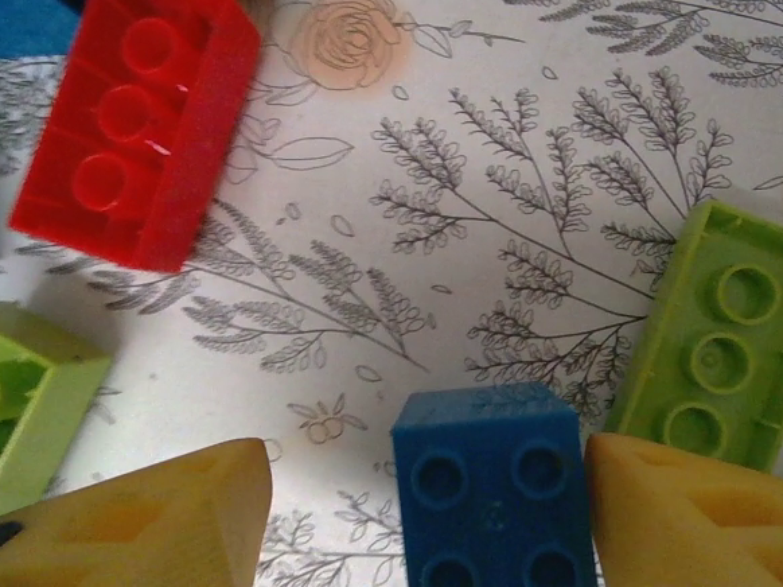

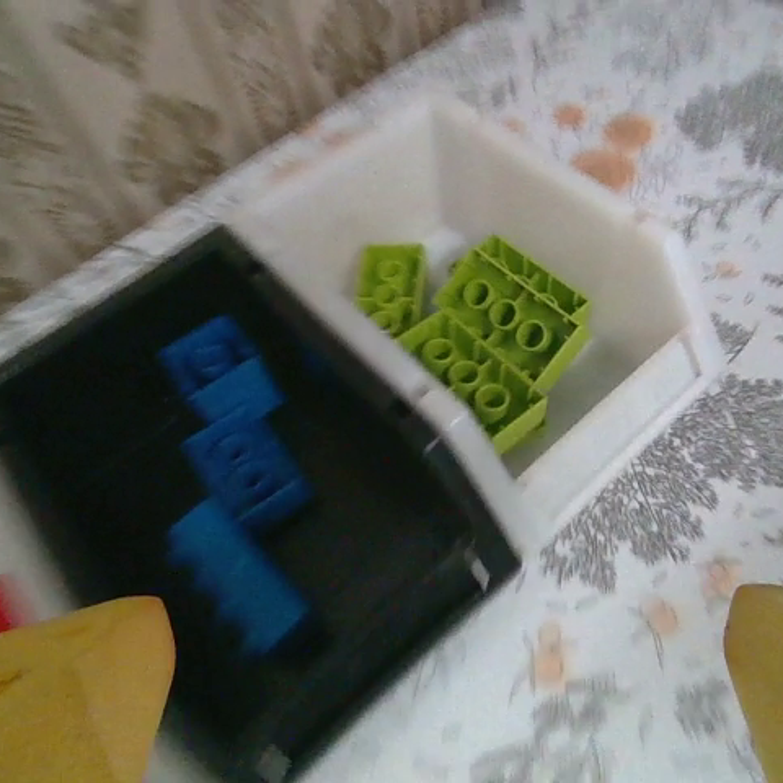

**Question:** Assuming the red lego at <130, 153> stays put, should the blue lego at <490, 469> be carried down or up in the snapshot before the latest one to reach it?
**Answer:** up

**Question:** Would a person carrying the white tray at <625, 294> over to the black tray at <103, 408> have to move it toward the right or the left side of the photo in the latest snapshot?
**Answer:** left

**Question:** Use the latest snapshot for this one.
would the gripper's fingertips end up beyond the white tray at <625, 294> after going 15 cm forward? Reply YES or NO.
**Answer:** NO

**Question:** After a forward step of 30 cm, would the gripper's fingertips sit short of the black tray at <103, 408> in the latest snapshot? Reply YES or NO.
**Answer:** NO

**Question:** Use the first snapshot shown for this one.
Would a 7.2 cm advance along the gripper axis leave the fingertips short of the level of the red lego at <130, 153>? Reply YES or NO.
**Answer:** NO

